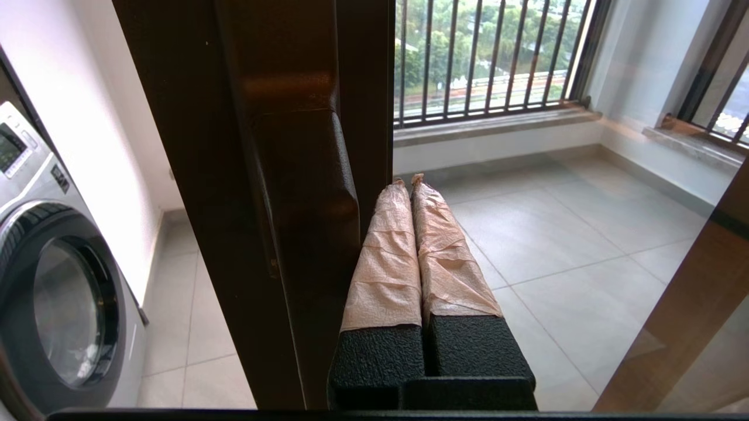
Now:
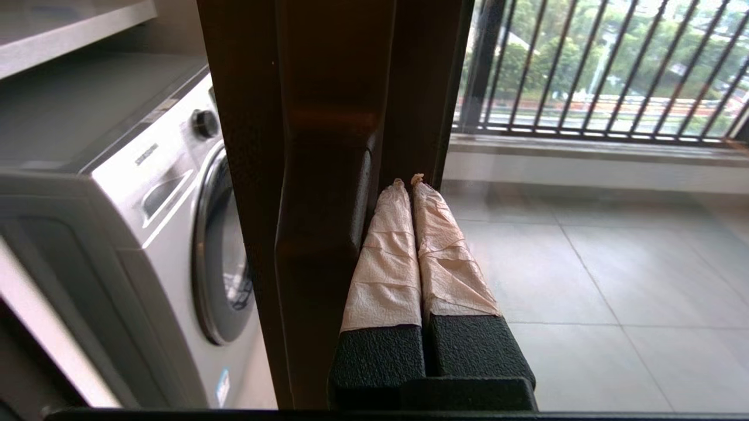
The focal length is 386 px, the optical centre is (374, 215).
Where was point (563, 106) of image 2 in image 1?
[445, 94]
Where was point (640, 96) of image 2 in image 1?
[508, 75]
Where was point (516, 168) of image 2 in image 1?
[409, 158]
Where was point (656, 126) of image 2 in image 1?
[524, 98]
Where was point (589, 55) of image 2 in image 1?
[457, 46]
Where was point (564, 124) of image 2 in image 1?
[449, 109]
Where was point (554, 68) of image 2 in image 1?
[428, 62]
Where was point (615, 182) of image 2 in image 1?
[500, 157]
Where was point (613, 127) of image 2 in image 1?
[491, 105]
